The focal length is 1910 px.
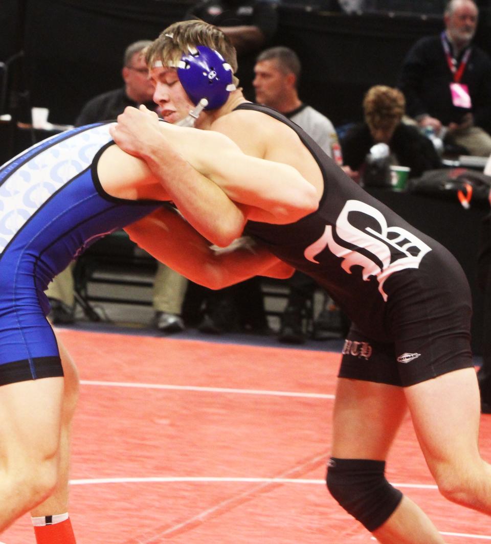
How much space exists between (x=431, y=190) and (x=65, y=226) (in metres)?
8.18

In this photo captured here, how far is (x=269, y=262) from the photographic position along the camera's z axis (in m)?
5.78

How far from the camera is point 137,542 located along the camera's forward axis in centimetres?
626

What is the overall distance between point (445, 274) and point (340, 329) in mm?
8724

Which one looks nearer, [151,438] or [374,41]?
[151,438]

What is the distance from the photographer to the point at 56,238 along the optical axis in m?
4.71

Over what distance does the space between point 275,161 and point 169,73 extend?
15.4 inches

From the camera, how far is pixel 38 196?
4.68m

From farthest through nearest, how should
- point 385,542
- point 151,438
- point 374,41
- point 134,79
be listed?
point 374,41
point 134,79
point 151,438
point 385,542

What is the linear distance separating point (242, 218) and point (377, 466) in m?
1.02

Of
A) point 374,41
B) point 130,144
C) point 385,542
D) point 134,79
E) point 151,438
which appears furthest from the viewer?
point 374,41

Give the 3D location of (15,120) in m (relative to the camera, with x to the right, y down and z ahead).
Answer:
(-1.76, -1.16, 14.59)

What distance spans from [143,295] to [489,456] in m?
8.49

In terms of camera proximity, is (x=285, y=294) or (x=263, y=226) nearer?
(x=263, y=226)

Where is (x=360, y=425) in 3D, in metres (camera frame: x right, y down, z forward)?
(0.33, 0.44, 5.44)

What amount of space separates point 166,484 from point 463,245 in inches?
225

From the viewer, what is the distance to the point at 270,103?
1354cm

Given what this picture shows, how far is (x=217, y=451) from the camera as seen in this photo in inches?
333

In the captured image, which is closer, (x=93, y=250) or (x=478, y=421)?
(x=478, y=421)

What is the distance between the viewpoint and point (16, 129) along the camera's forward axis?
14.6 m

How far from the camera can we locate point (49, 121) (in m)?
17.2

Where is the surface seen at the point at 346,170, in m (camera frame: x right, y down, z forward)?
(0.72, -0.73, 13.59)

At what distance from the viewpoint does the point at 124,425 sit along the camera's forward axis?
9201 millimetres
